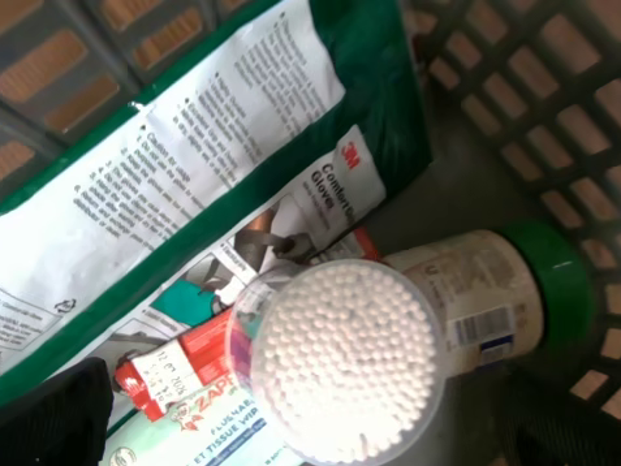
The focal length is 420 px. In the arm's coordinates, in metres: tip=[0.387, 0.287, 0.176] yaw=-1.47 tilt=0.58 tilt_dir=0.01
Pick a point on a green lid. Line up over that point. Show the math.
Green lid: pixel (559, 271)
Spot straight below the gripper: (283, 346)
Offset right in the picture: about 0.130 m
Offset up in the picture: about 0.030 m
Picture right, in the arm's axes = (cos(yaw), sin(yaw)) = (cos(-1.47), sin(-1.47)) = (0.101, -0.995)
Picture up, in the arm's axes = (-sin(yaw), cos(yaw)) = (0.995, 0.101)
Move = offset right * picture right + offset up * picture up = 0.130 * (0.101, -0.995) + 0.030 * (0.995, 0.101) = (0.043, -0.126) m
New position = tip + move = (0.387, 0.287) + (0.043, -0.126) = (0.430, 0.161) m
Length of the move = sqrt(0.043^2 + (-0.126)^2) = 0.133 m
Already lined up (within 0.02 m)? 0.133 >= 0.02, so no
